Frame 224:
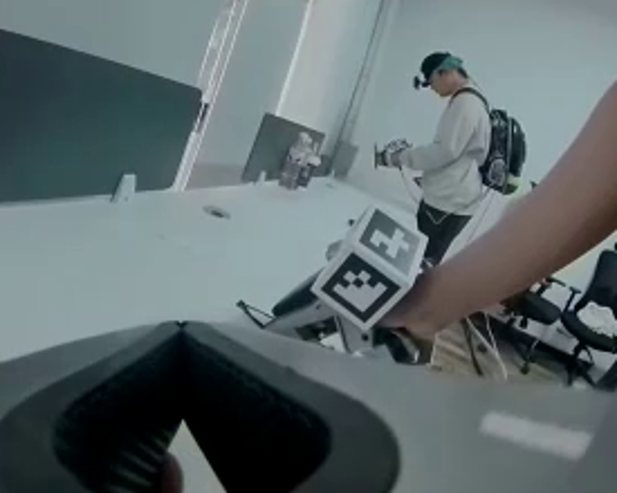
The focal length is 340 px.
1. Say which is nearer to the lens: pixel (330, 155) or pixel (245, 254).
Pixel (245, 254).
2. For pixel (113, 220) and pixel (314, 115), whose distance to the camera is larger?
Pixel (314, 115).
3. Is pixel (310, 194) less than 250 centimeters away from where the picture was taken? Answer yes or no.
Yes.
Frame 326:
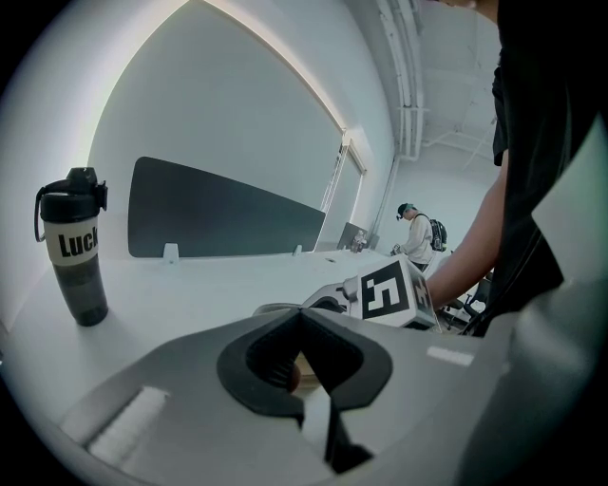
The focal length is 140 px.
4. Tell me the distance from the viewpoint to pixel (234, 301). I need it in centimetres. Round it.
28 centimeters.
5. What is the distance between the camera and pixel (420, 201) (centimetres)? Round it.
238 centimeters.
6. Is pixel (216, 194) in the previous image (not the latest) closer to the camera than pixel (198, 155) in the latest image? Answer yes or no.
No.
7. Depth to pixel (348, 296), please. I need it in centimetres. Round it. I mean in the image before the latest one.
32 centimeters.
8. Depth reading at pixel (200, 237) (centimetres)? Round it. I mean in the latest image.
34 centimeters.
